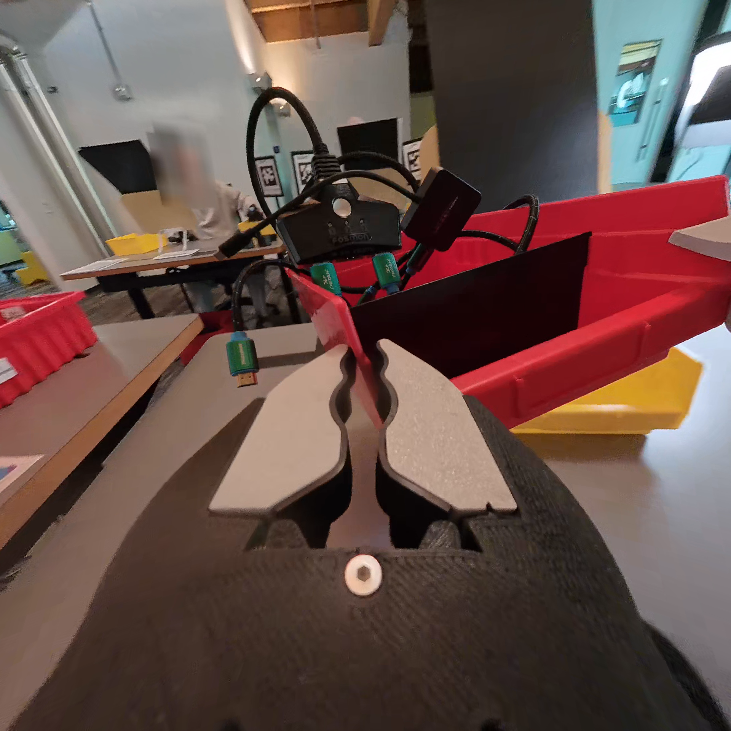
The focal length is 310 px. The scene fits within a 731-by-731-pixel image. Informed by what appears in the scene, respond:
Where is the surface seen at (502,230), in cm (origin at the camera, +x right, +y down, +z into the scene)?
(13.4, -13.2, 29.9)

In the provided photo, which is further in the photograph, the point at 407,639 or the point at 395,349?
the point at 395,349

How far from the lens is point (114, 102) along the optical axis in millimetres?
3571

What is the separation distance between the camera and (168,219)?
177.0 centimetres

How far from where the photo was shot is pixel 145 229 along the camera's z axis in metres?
1.803

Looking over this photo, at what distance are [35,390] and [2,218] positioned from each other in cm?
588.3

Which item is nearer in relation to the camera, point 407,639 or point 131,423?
point 407,639

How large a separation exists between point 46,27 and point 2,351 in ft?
17.351

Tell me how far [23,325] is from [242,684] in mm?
700

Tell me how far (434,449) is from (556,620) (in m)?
0.038

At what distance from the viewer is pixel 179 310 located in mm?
3200

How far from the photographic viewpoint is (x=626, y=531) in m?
0.277

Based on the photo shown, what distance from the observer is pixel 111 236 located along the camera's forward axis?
4.284 meters

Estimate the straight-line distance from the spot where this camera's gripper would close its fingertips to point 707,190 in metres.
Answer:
0.202

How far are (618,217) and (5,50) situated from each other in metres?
5.771

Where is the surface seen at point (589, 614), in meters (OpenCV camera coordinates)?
(0.036, 0.040, 0.049)

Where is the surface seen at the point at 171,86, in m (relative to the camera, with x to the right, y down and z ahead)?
(-2.241, -3.222, 3.544)

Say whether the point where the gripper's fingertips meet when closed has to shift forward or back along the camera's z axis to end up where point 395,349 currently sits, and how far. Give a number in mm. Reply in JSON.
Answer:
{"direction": "back", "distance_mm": 26}

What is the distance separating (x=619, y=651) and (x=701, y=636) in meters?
0.298

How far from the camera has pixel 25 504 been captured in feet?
1.045

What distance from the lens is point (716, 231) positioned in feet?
0.502

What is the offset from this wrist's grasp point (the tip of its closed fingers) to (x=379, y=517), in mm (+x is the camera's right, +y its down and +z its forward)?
(15, 164, 169)

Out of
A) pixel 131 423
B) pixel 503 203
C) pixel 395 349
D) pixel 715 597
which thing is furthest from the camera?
pixel 503 203

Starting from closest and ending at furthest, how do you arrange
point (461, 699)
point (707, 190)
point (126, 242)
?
point (461, 699) < point (707, 190) < point (126, 242)

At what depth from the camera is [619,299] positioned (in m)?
0.209

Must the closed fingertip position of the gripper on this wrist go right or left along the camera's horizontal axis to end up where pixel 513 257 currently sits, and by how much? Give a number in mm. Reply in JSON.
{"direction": "right", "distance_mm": 94}

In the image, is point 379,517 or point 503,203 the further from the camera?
point 503,203
